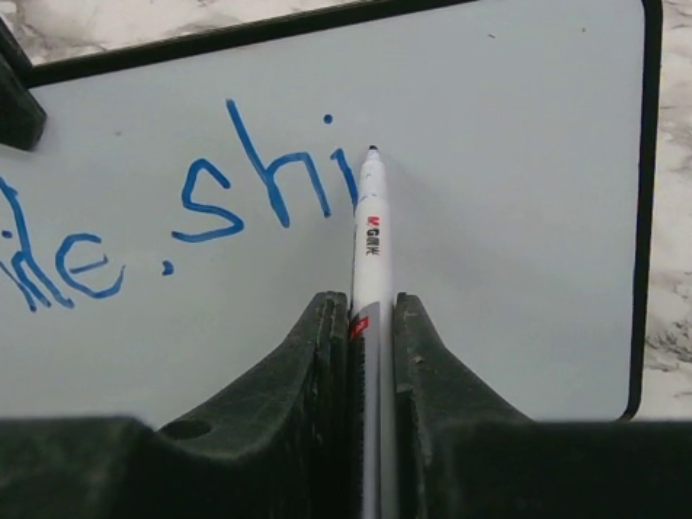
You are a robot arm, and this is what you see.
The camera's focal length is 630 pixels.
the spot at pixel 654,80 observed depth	0.196m
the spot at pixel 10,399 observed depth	0.253m
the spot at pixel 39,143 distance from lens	0.199m
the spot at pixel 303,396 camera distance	0.088m
